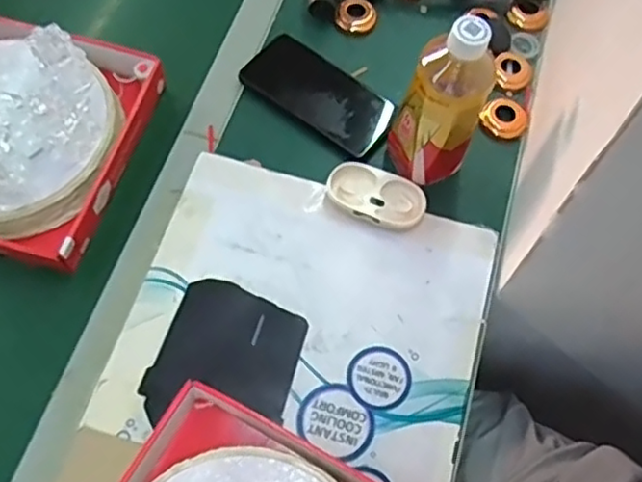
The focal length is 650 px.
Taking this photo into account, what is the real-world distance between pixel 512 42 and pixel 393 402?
0.431m

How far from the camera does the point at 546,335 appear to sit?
25.43 inches

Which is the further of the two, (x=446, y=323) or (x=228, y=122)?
(x=228, y=122)

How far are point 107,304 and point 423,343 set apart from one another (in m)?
0.288

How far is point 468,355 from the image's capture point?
22.93 inches

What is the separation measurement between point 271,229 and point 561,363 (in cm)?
34.3

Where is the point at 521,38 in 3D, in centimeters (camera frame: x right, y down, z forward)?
(22.5, -22.8, 73.5)

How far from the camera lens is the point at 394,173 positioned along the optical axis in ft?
2.127

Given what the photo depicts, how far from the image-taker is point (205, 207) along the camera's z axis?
629mm

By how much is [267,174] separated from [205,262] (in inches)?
4.15

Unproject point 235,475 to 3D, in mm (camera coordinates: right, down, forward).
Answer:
(-63, 173, 483)

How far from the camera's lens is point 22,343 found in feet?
3.469

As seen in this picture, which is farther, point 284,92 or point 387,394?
point 284,92

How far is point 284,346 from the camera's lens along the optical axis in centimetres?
58.1

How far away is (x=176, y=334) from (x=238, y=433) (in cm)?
10.9

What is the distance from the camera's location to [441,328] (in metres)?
0.594

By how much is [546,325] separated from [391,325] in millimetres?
155

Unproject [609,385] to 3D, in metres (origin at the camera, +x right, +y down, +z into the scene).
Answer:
(0.309, 0.154, 0.700)

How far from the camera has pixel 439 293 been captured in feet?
1.983

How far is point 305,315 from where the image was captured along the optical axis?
1.943 feet
